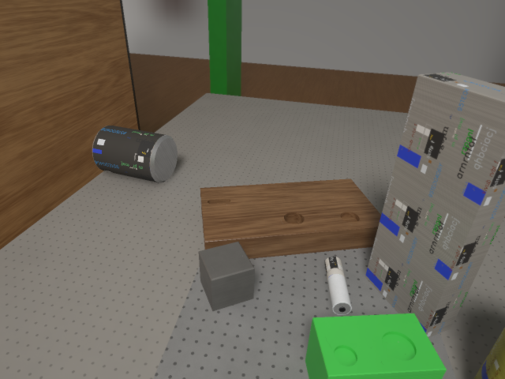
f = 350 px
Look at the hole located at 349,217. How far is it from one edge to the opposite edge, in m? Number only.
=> 0.023
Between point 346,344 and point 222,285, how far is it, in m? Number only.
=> 0.124
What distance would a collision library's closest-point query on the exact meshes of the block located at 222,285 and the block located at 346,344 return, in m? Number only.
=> 0.079
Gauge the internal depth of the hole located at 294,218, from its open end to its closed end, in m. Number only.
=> 0.016
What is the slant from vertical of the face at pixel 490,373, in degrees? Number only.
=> 0
